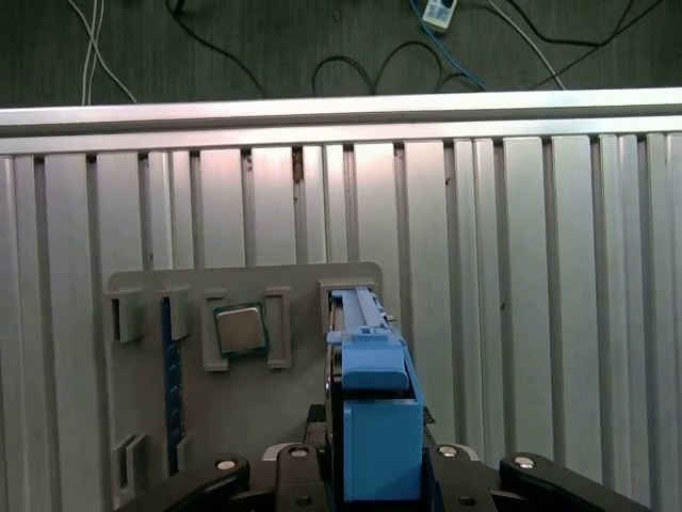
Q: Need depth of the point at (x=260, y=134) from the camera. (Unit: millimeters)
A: 330 millimeters.
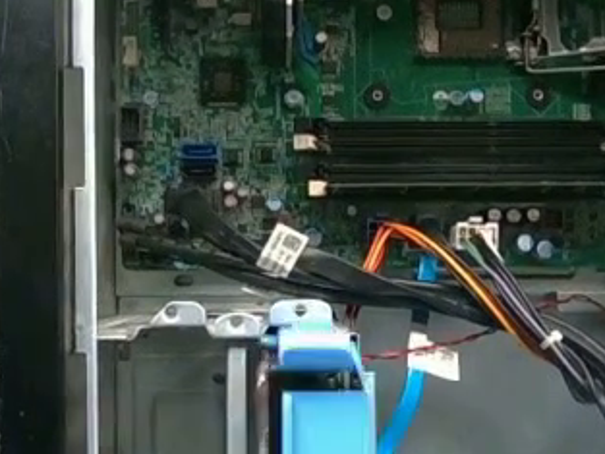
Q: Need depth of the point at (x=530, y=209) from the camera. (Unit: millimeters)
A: 351 millimeters.
